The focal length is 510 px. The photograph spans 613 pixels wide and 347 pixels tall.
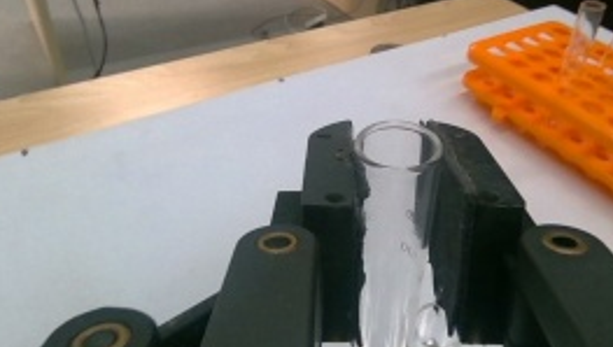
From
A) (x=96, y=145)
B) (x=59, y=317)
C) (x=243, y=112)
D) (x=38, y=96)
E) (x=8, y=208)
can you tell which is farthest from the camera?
(x=38, y=96)

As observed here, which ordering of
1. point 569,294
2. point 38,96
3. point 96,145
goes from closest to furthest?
point 569,294, point 96,145, point 38,96

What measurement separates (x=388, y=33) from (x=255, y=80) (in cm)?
18.1

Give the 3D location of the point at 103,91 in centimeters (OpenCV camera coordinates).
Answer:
(-17.2, -7.0, 44.1)

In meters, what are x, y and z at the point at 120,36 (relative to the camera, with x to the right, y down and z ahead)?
(-0.656, -0.488, 1.817)

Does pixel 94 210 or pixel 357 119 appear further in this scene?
pixel 357 119

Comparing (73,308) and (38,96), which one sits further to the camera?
(38,96)

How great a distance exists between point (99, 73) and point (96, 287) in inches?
59.08

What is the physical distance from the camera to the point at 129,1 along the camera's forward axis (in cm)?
204.6

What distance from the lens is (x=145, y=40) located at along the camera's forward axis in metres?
1.800

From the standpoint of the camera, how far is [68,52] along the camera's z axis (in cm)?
160.7

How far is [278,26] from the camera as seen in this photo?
1.956m

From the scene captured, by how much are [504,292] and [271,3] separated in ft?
7.119

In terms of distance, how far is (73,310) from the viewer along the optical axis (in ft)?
0.859

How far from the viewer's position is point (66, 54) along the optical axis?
1608 mm

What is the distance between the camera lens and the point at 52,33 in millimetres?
1491

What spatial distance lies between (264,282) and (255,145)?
308 mm

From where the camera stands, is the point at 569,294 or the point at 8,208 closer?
the point at 569,294

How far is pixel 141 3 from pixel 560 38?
1908 millimetres

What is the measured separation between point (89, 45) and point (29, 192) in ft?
4.699

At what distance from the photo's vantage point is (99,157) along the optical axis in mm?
350

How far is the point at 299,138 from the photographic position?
379 millimetres

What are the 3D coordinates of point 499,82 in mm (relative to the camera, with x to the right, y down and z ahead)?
(161, -75, 408)
